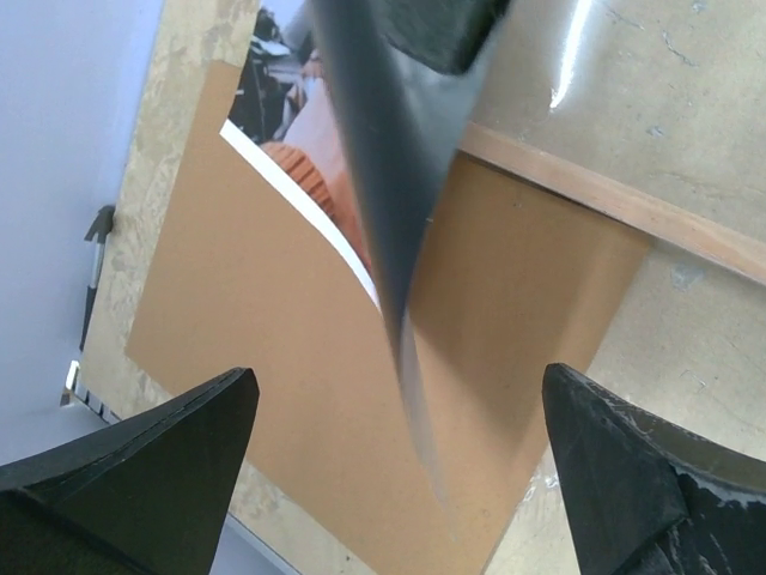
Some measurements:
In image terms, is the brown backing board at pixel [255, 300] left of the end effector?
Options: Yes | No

Yes

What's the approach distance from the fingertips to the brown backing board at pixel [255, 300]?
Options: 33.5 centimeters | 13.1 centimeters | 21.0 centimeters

21.0 centimeters

